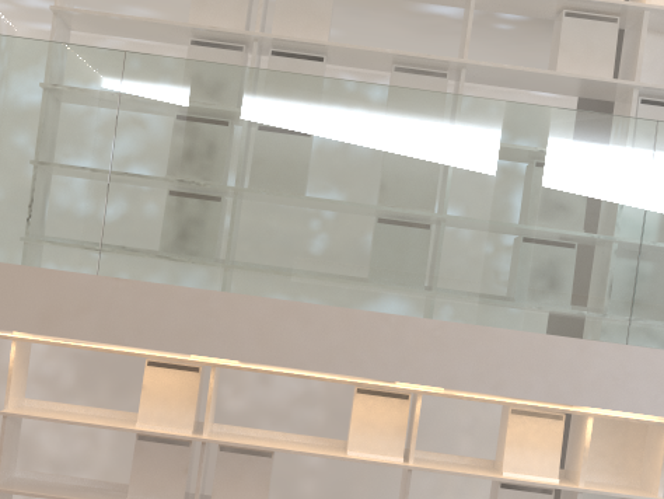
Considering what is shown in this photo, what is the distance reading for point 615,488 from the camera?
5408mm

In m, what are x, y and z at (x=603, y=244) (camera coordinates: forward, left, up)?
(4.25, -0.92, 0.01)

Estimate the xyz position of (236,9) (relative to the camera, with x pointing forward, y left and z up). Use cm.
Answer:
(545, 41, 103)

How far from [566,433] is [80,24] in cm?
320

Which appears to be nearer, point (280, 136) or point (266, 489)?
point (280, 136)

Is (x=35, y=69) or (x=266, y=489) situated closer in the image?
(x=35, y=69)

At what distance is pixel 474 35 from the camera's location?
7.97 meters

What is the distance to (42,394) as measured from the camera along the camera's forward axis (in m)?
9.41

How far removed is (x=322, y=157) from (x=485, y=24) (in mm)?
3683

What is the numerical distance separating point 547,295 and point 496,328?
245mm

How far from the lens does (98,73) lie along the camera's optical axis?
4.27m

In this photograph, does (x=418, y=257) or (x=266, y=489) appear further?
(x=266, y=489)

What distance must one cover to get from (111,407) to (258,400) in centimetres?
113

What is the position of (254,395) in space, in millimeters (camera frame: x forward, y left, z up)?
(9423, 594, -1119)

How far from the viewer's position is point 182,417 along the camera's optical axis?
17.6 feet

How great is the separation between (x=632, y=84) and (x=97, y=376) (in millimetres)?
5372

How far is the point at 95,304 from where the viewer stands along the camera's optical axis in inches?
162

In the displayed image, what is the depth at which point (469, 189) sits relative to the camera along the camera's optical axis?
4251mm

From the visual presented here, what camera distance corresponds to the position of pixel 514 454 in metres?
5.36

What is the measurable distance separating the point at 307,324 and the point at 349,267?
0.87ft

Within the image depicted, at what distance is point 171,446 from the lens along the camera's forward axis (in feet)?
17.6
